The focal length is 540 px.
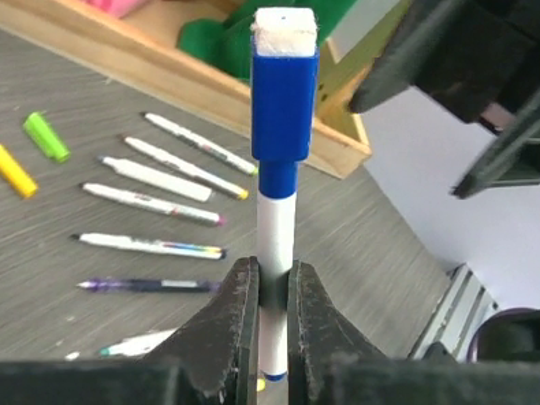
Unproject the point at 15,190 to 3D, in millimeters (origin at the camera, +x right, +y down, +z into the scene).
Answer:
(-177, -8, 374)

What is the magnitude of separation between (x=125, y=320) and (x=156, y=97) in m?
0.245

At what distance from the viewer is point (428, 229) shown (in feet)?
2.647

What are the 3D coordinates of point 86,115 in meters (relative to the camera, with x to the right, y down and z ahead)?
(-0.156, -0.074, 0.459)

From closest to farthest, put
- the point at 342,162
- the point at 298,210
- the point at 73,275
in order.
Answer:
the point at 73,275
the point at 298,210
the point at 342,162

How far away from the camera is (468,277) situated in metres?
0.773

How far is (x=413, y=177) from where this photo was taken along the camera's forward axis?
79.4cm

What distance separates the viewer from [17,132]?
0.404 meters

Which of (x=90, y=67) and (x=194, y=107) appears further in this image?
(x=194, y=107)

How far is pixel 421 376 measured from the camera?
0.034m

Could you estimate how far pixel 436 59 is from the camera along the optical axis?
0.269m

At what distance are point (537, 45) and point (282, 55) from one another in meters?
0.196

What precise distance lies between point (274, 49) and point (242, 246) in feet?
1.320

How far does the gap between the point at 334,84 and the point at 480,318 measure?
37.7 cm

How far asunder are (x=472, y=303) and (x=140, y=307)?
0.516 m

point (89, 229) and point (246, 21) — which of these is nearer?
point (89, 229)

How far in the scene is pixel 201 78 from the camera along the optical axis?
1.716 feet

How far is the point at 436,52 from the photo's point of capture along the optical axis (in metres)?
0.267

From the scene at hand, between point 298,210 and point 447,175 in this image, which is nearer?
point 298,210

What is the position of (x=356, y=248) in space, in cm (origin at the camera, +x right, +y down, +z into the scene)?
(10.0, 5.3, 62.0)

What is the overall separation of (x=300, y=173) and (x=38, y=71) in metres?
0.300

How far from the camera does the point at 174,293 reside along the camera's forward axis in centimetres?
41.3

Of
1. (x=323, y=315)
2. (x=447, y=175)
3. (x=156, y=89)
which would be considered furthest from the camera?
(x=447, y=175)
